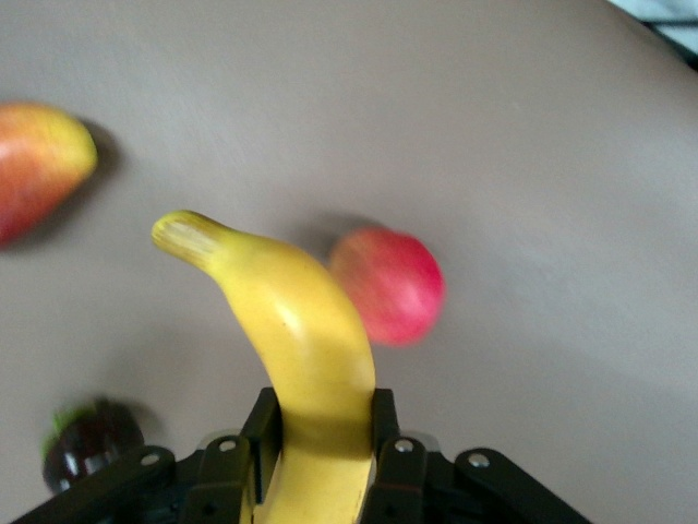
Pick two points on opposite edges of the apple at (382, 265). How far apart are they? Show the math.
Physical size ≈ 7.9 cm
Opposite edges: (361, 228), (423, 336)
Size in the image = √((423 - 361)² + (336 - 228)²) = 125 px
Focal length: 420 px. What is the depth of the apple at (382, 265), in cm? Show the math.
Distance = focal length × physical size / size in the image = 420 × 7.9 / 125 = 26.5 cm
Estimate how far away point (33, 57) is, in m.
0.268
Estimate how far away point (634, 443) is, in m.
0.368
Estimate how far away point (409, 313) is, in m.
0.251
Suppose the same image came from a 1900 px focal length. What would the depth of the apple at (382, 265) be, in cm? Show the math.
Distance = focal length × physical size / size in the image = 1900 × 7.9 / 125 = 120.1 cm
